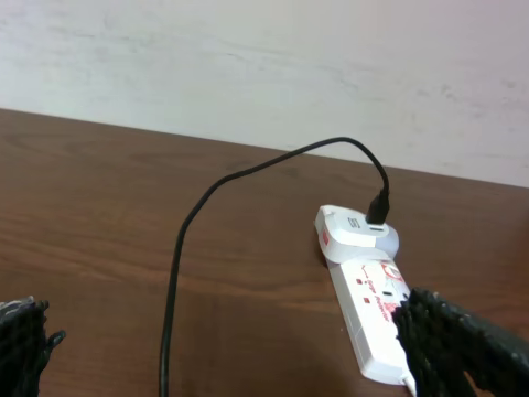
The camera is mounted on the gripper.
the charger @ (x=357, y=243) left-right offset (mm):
right 129
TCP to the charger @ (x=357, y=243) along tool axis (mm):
206
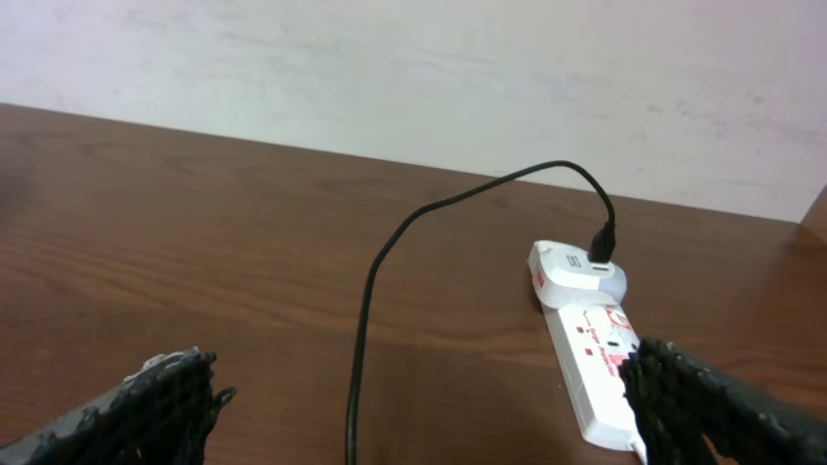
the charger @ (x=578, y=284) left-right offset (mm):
right 129
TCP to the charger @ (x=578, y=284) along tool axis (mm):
206
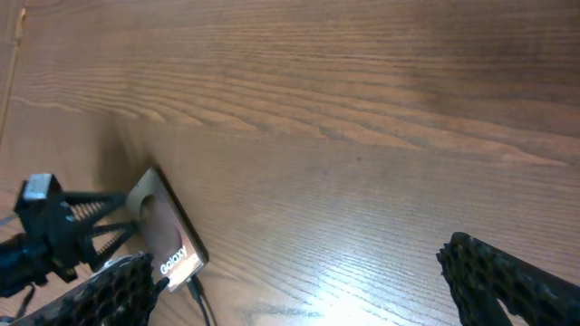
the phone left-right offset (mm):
left 156
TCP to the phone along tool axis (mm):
243
